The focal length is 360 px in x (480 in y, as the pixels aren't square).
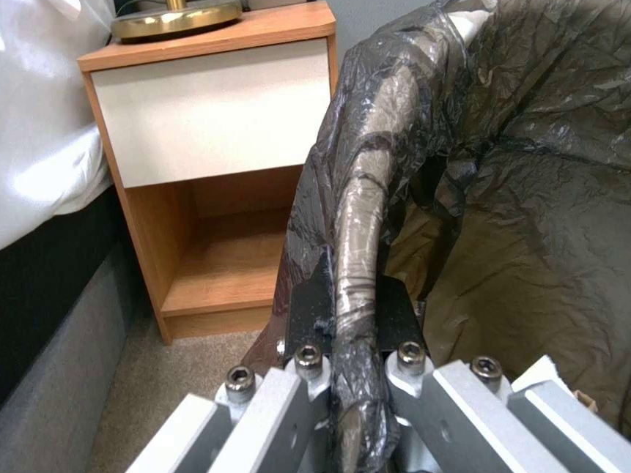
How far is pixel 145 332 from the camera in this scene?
764 mm

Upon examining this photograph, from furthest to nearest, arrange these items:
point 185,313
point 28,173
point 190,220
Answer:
point 190,220 > point 185,313 > point 28,173

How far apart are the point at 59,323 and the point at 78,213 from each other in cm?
13.1

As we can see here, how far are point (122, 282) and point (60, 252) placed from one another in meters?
0.231

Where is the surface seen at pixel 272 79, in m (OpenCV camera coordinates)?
(-0.066, -0.183, 0.557)

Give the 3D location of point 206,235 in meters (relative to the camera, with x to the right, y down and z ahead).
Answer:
(-0.275, -0.001, 0.897)

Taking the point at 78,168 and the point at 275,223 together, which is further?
the point at 275,223

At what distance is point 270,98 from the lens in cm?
56.6

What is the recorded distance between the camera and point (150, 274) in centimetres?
68.6

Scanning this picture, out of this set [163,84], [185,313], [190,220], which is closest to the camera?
[163,84]

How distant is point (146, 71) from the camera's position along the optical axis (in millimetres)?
547

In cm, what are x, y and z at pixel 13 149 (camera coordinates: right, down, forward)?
(-38.1, -8.3, 44.5)

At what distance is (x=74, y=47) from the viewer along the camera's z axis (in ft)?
1.858

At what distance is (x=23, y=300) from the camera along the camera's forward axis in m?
0.445

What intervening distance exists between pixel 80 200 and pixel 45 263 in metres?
0.087

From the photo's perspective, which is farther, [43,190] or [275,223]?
[275,223]

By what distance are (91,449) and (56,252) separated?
0.261 metres

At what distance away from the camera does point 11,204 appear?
418 millimetres

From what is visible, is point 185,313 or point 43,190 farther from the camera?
point 185,313

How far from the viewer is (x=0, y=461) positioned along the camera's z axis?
39.3 cm

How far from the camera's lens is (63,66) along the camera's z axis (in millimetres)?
539

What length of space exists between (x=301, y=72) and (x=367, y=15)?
348 mm

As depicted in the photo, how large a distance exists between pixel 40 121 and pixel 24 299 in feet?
0.614
